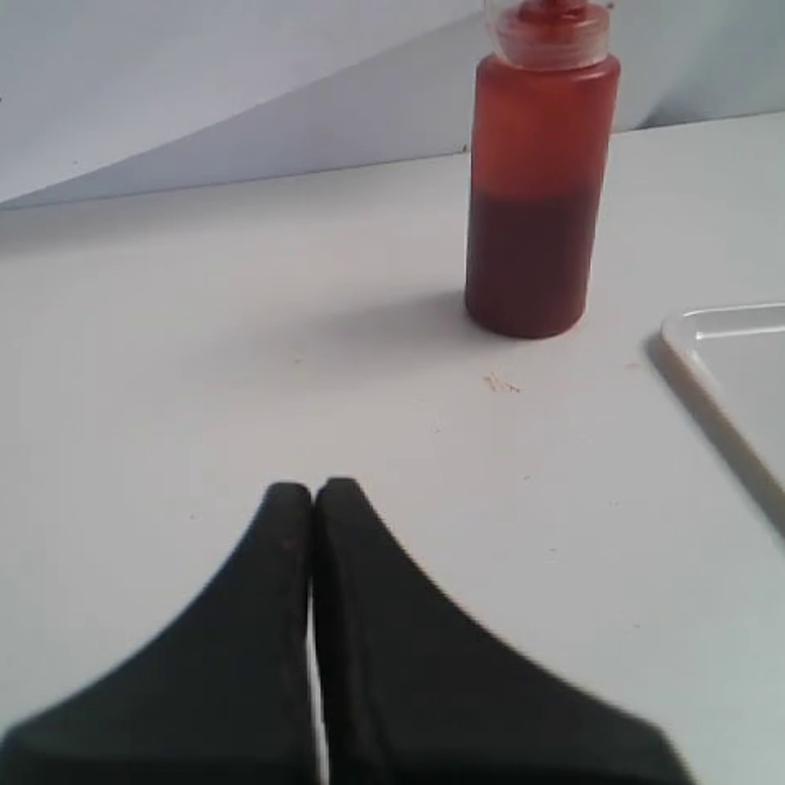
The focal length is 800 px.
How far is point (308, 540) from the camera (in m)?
0.108
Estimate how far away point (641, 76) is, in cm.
69.9
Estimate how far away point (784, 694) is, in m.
0.275
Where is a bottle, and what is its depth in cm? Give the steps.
Pixel: (537, 197)
Opposite edges: (472, 158), (601, 175)
Apparent span = √((601 - 472)² + (175 - 158)²) = 130 px
Actual span ≈ 6.7 cm
Depth = focal length × actual span / apparent span = 800 × 6.7 / 130 = 41.2 cm
